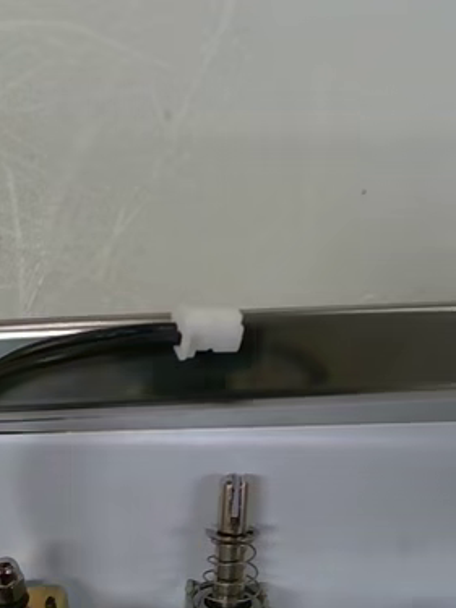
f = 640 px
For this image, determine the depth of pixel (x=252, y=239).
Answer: About 4.6 in.
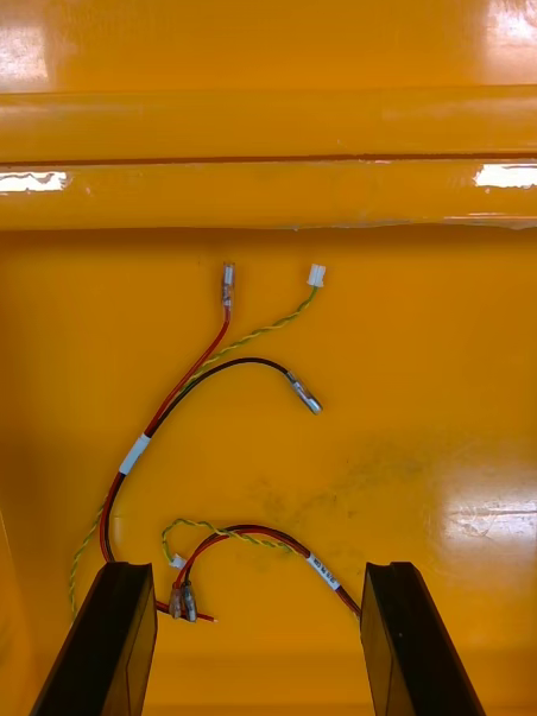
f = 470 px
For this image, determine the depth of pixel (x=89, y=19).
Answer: About 6.1 in.
